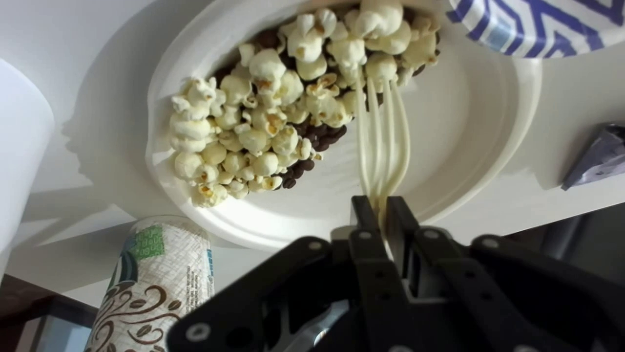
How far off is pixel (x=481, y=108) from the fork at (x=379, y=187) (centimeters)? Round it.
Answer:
around 9 cm
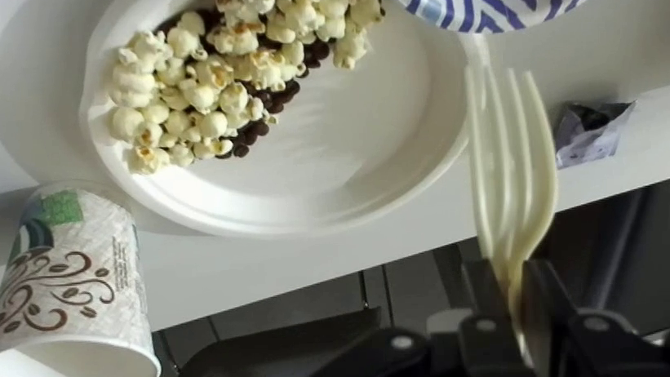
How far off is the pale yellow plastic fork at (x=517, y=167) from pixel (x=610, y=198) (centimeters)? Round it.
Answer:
around 105 cm
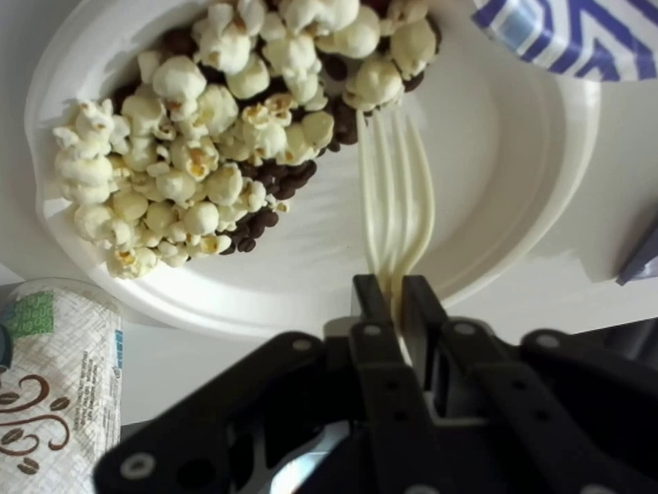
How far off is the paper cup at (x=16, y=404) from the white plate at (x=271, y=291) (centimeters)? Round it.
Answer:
around 13 cm
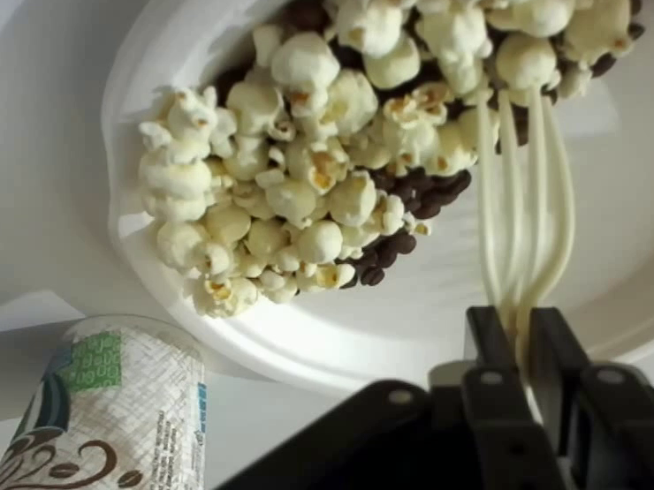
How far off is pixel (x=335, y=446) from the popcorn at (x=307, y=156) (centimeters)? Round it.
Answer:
around 9 cm
